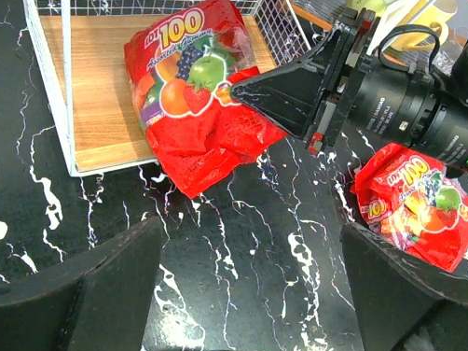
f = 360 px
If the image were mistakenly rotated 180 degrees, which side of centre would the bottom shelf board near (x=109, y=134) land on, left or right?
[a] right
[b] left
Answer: [a] right
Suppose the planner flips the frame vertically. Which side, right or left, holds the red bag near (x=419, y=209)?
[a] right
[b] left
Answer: [a] right
